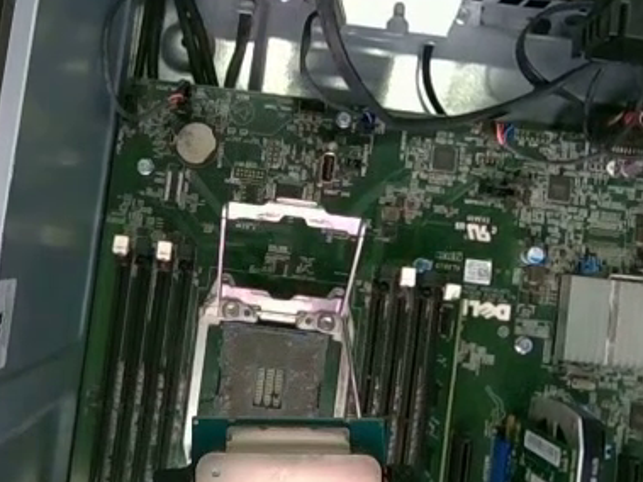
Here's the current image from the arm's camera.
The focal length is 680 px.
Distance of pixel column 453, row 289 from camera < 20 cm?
No.
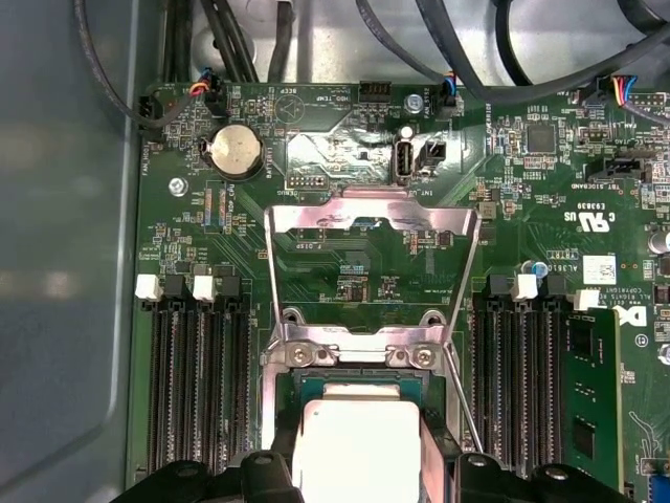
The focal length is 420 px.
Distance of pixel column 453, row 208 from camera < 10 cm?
No.
